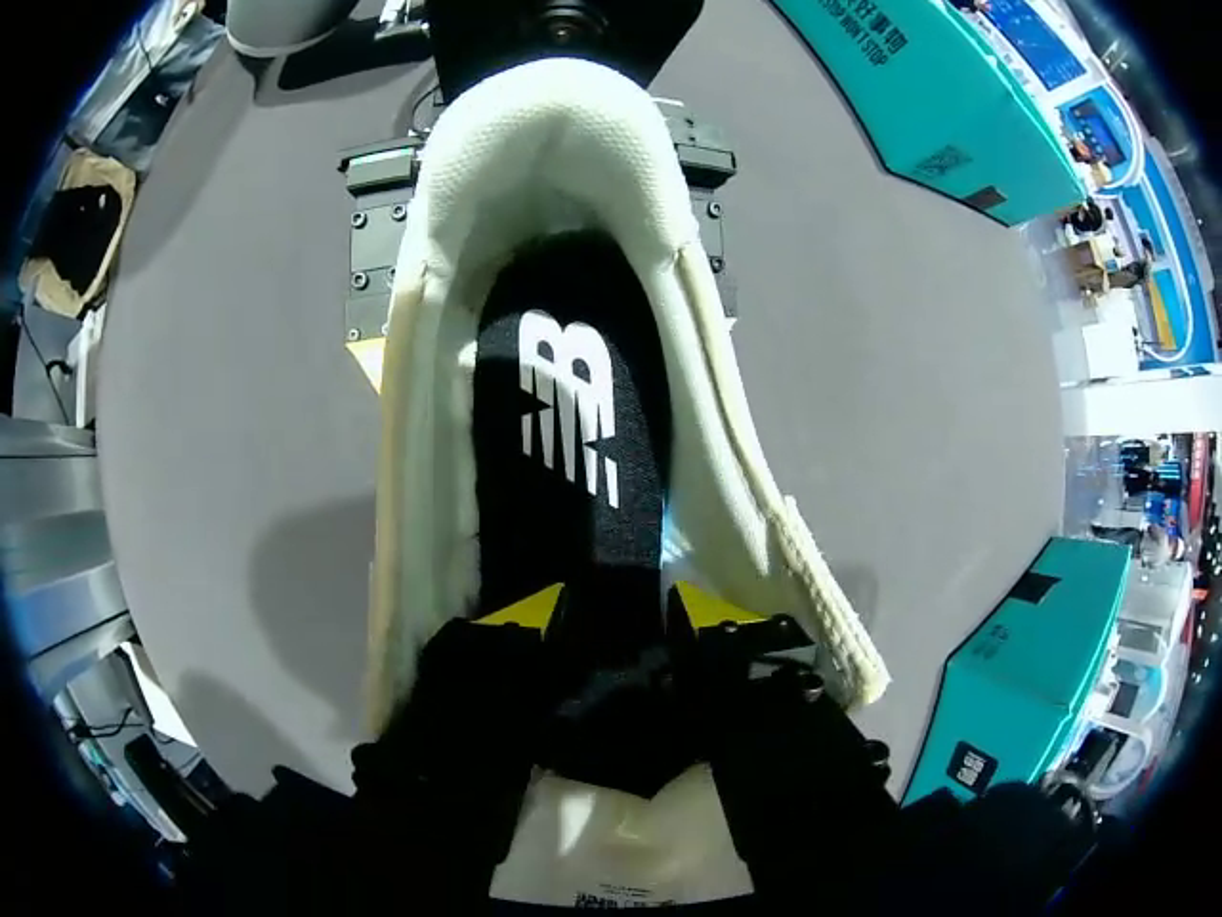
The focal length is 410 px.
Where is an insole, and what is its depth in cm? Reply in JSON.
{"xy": [569, 428], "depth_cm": 10.7}
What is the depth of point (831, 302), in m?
0.191
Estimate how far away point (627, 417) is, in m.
0.107
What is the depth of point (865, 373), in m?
0.195
